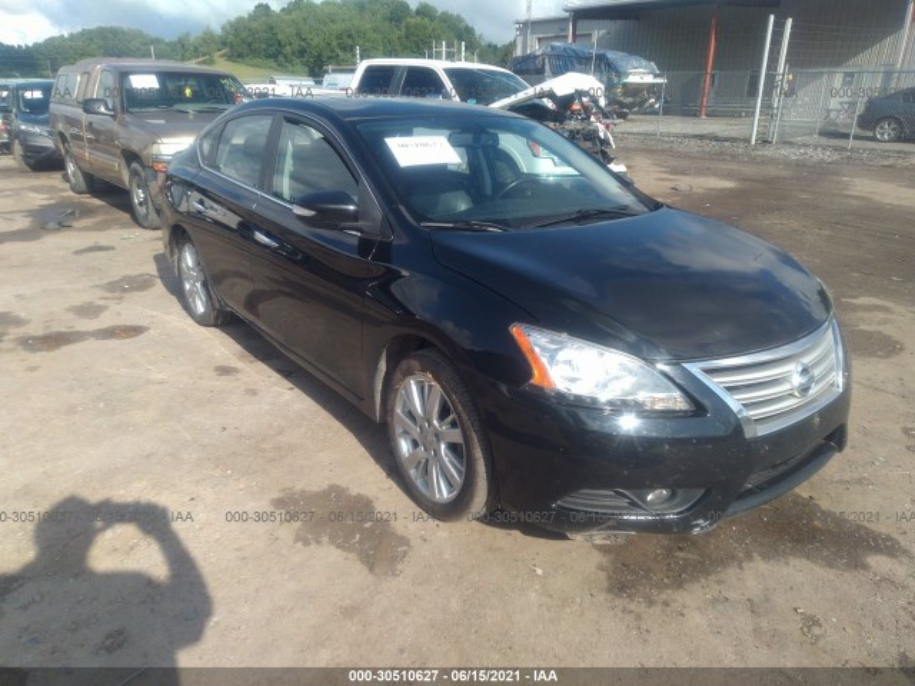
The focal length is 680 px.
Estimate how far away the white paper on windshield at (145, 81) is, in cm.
858.6
